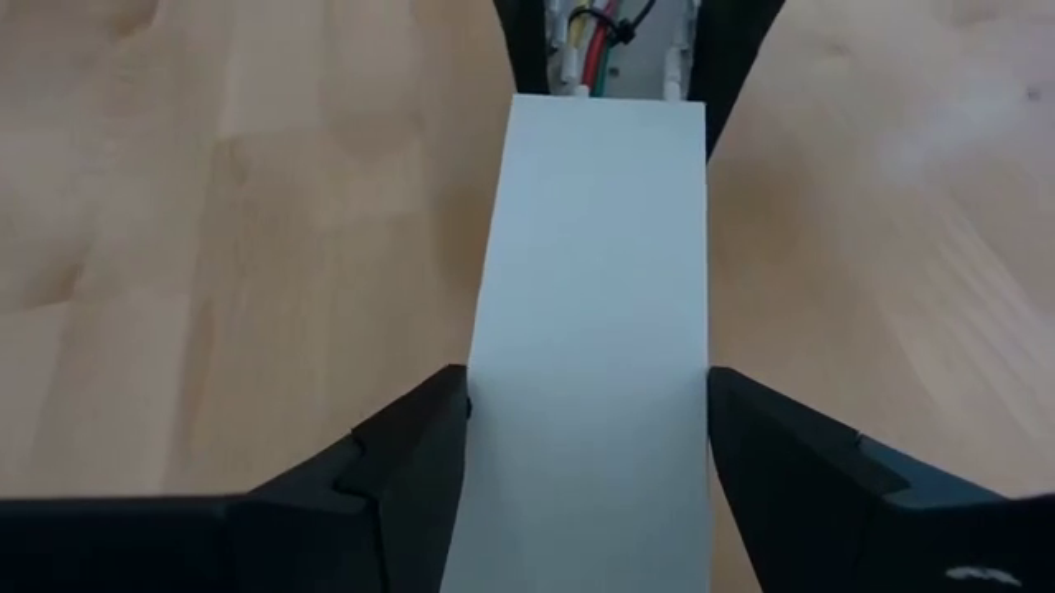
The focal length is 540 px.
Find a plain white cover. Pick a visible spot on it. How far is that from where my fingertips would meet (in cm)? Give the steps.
Where the fingertips would meet: pixel (582, 389), depth ≈ 10.9 cm
Plain white cover: pixel (584, 513), depth ≈ 10.3 cm
Forward = object depth - fingertip depth = 10.3 - 10.9 = -0.6 cm
Right of the fingertips ≈ 0.0 cm
Down from the fingertips ≈ 2.3 cm
Straight-line distance = √(forward² + right² + down²) = √((-0.6)² + 0.0² + 2.3²) = 2.4 cm
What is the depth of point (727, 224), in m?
0.18
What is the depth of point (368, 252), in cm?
18.6
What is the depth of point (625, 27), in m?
0.16
